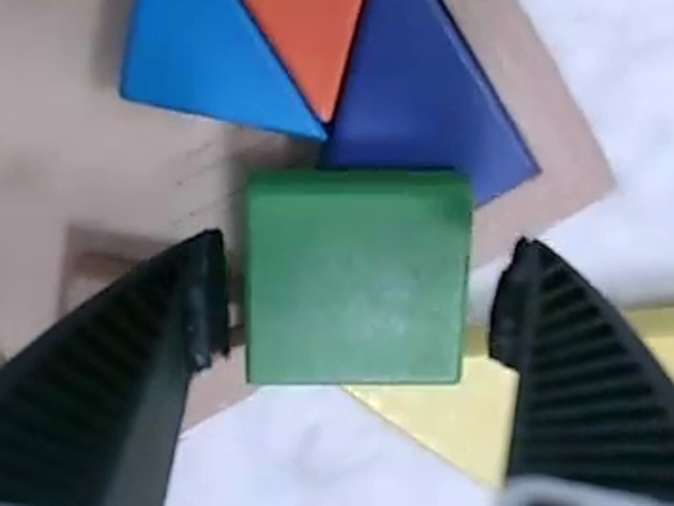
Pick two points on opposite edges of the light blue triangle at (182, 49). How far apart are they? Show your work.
Physical size ≈ 2.3 cm
Endpoints: (122, 90), (245, 9)
Apparent size = √((245 - 122)² + (90 - 9)²) = 147 px
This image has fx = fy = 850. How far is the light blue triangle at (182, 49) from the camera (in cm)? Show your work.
Distance = focal length · physical size / apparent size = 850 · 2.3 / 147 = 13.3 cm
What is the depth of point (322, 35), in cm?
13.1
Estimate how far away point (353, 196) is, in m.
0.13
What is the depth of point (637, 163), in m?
0.15
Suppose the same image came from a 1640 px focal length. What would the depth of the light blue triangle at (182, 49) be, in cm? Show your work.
Distance = focal length · physical size / apparent size = 1640 · 2.3 / 147 = 25.7 cm
